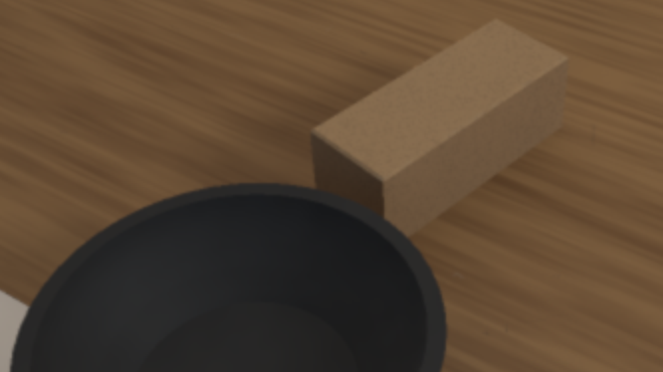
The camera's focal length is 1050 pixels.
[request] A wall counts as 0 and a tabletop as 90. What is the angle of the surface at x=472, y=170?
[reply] 0 deg
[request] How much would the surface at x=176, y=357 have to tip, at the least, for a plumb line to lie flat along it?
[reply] 90 deg
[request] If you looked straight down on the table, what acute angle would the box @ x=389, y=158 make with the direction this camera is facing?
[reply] 52 deg
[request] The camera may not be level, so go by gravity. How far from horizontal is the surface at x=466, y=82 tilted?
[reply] 0 deg
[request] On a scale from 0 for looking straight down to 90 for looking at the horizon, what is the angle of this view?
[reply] 47 deg
